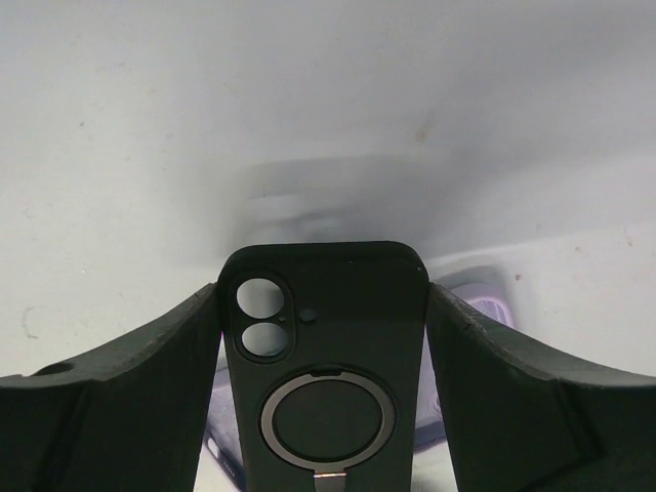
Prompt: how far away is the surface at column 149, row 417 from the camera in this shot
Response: around 83 millimeters

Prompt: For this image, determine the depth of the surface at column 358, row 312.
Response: around 143 millimeters

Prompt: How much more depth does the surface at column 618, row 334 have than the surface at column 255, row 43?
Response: around 57 millimeters

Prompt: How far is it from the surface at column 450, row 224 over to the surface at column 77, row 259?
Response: around 147 millimeters

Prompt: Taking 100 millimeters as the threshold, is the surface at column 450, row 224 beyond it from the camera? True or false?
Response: true

